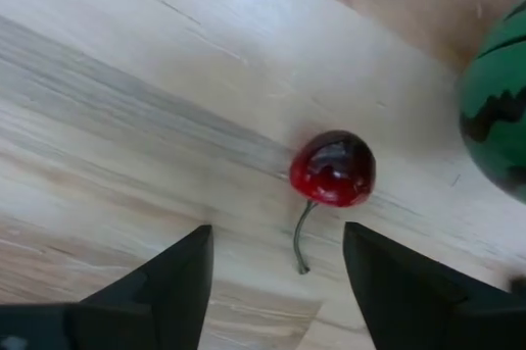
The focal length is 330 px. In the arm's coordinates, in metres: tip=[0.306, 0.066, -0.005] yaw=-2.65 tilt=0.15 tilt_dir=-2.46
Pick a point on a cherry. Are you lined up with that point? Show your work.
Cherry: pixel (332, 169)
Where the gripper would land: (273, 230)
Gap right in the picture: about 0.012 m
Gap up in the picture: about 0.027 m
Picture right, in the arm's axes = (cos(yaw), sin(yaw)) = (cos(-2.65), sin(-2.65)) = (-0.882, -0.472)
Picture up, in the arm's axes = (-sin(yaw), cos(yaw)) = (0.472, -0.882)
Move = gap right * picture right + gap up * picture up = 0.012 * (-0.882, -0.472) + 0.027 * (0.472, -0.882) = (0.002, -0.029) m
Goal = tip + move = (0.306, 0.066) + (0.002, -0.029) = (0.308, 0.037) m
Length of the move = sqrt(0.002^2 + (-0.029)^2) = 0.029 m
Lined up (within 0.02 m)? 0.029 >= 0.02, so no
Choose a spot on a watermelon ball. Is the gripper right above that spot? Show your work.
Watermelon ball: pixel (521, 112)
Where the gripper would land: (273, 230)
Gap right in the picture: about 0.044 m
Gap up in the picture: about 0.044 m
Picture right, in the arm's axes = (cos(yaw), sin(yaw)) = (cos(-2.65), sin(-2.65)) = (-0.882, -0.472)
Picture up, in the arm's axes = (-sin(yaw), cos(yaw)) = (0.472, -0.882)
Move = gap right * picture right + gap up * picture up = 0.044 * (-0.882, -0.472) + 0.044 * (0.472, -0.882) = (-0.018, -0.060) m
Goal = tip + move = (0.306, 0.066) + (-0.018, -0.060) = (0.288, 0.006) m
Length of the move = sqrt((-0.018)^2 + (-0.060)^2) = 0.063 m
Lined up (within 0.02 m)? 0.063 >= 0.02, so no
